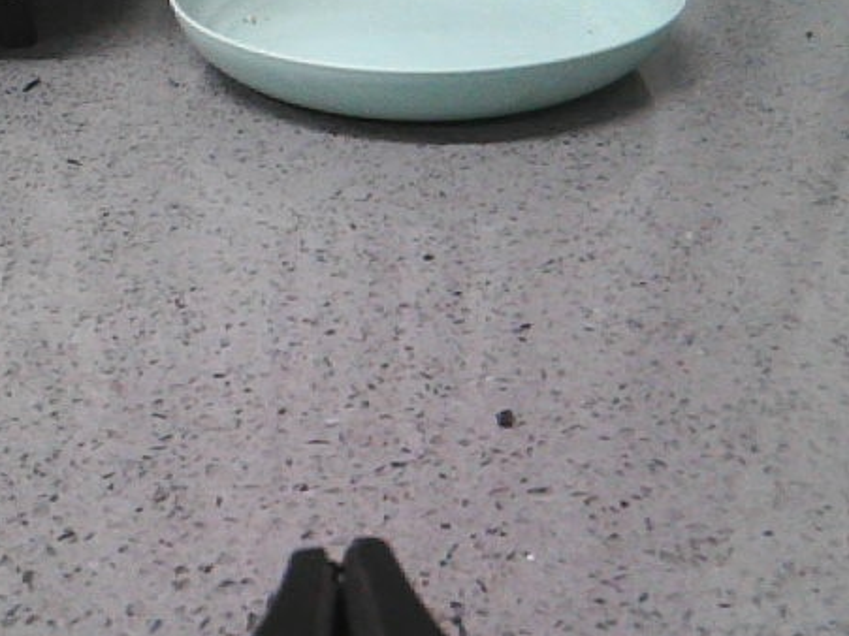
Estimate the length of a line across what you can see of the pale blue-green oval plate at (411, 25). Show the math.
Physical span ≈ 16.9 cm
Opposite edges: (181, 25), (671, 25)
Span in the image = 671 − 181 = 490 px
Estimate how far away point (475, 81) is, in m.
0.290
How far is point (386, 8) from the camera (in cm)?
40.9
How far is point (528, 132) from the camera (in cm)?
31.5
